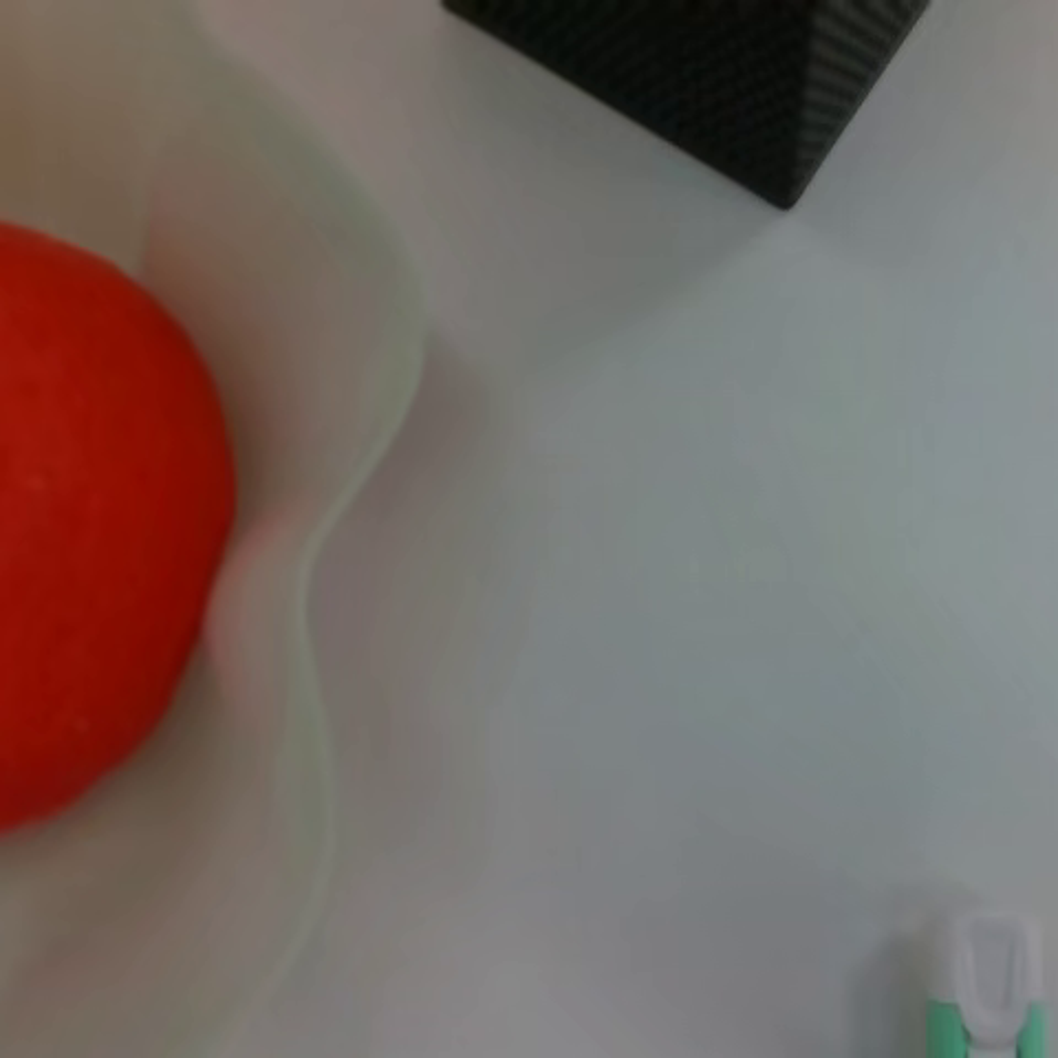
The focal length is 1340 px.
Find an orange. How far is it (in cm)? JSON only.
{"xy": [73, 519], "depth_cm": 16.8}
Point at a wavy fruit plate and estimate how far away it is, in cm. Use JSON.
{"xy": [265, 585], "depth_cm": 16.1}
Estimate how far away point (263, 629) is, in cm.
16.1
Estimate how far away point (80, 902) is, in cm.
19.8
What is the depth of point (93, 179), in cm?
19.9
